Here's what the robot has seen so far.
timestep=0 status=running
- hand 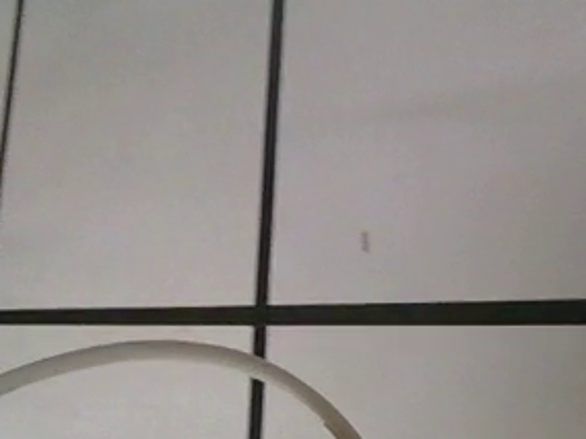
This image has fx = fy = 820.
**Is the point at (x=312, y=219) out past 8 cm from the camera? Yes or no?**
Yes.

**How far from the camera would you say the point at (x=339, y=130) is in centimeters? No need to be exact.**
Around 16 cm.

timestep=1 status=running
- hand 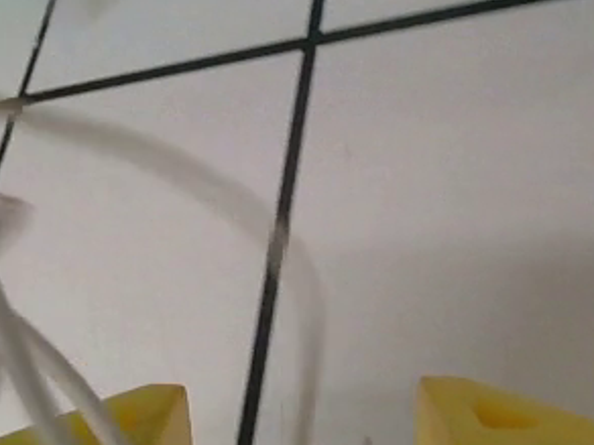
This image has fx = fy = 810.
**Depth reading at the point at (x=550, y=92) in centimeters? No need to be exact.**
Somewhere near 15 cm.

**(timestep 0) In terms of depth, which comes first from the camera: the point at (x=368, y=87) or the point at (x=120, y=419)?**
I'd say the point at (x=368, y=87).

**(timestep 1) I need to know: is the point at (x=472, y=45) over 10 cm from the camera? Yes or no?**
Yes.

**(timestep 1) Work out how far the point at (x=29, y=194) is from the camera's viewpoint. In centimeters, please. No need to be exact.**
The depth is 21 cm.

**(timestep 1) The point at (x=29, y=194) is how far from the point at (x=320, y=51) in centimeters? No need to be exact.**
Around 9 cm.

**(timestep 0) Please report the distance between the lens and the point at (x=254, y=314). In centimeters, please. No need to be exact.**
The depth is 17 cm.

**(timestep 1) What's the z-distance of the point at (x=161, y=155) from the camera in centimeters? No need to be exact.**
19 cm.

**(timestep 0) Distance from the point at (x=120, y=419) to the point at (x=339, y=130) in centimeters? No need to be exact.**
Just about 8 cm.

